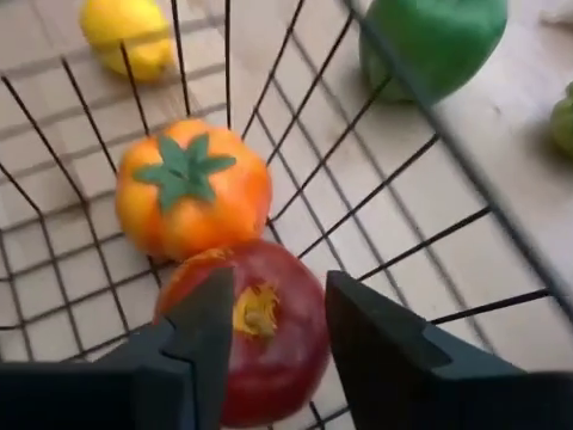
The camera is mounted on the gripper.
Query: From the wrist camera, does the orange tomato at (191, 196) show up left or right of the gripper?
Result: left
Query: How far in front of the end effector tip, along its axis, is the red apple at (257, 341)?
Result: 1.6 centimeters
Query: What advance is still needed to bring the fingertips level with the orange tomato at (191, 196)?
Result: 7.2 centimeters
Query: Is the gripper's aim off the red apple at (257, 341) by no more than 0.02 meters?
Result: no
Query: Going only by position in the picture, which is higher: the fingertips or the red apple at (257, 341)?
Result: the fingertips
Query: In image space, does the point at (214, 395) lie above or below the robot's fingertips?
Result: below
